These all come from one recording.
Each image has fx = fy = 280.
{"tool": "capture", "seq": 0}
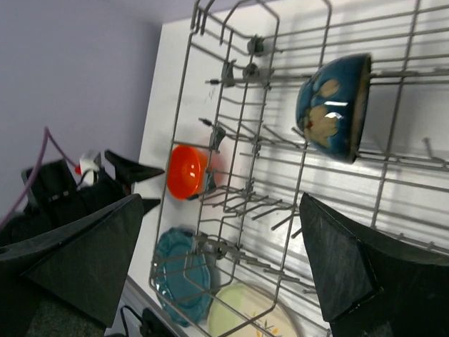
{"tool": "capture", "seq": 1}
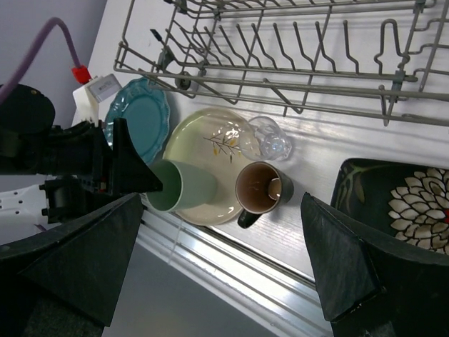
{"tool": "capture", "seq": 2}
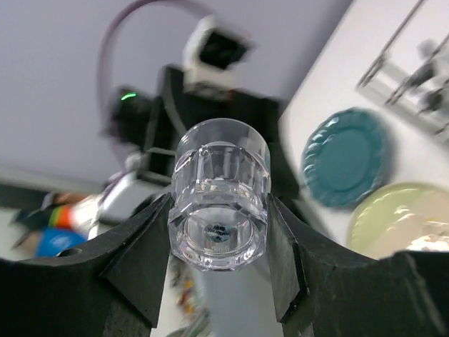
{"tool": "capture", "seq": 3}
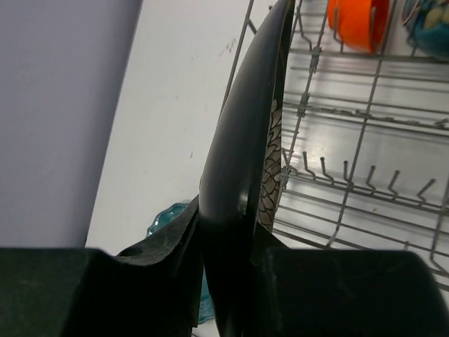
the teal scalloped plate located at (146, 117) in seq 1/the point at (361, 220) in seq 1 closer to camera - the point at (361, 220) in seq 1
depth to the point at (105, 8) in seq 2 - 59.1 cm
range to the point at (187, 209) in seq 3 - 12.0 cm
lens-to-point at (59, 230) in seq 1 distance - 9.5 cm
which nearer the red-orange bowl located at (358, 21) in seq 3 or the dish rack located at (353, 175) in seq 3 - the red-orange bowl
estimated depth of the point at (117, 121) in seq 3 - 62.4 cm
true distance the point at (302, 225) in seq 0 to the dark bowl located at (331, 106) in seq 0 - 17.4 cm
